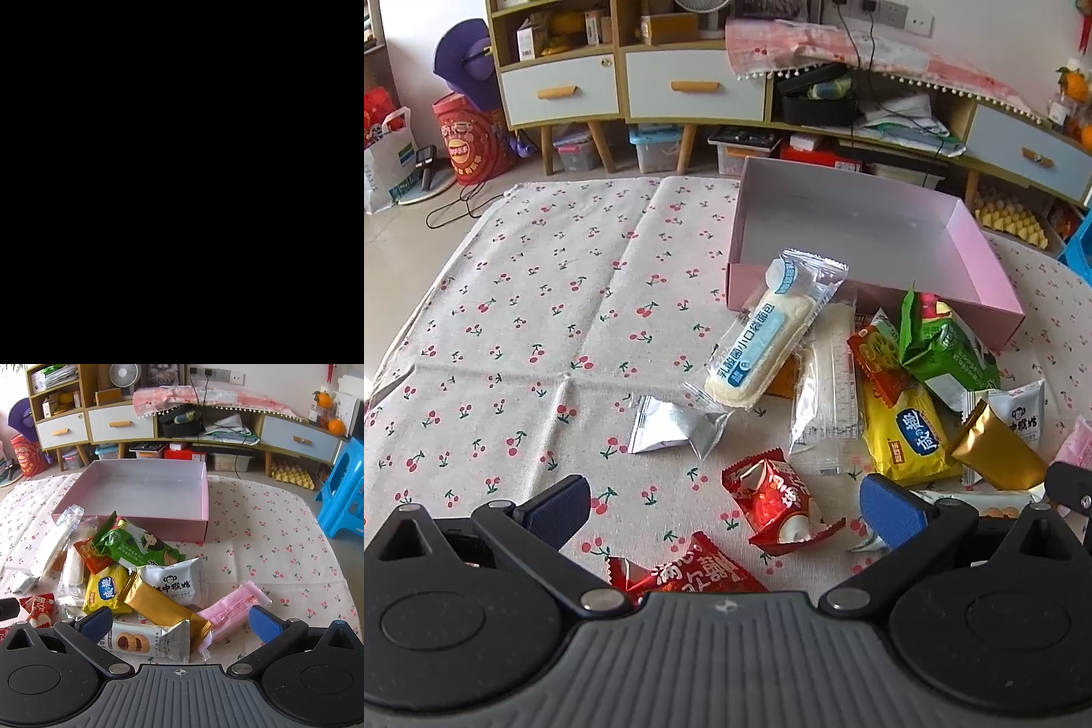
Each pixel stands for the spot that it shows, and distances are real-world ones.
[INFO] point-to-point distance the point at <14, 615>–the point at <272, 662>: 200 mm
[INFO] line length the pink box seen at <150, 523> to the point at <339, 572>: 317 mm
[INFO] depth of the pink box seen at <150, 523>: 295 mm
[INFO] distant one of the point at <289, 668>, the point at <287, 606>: the point at <287, 606>
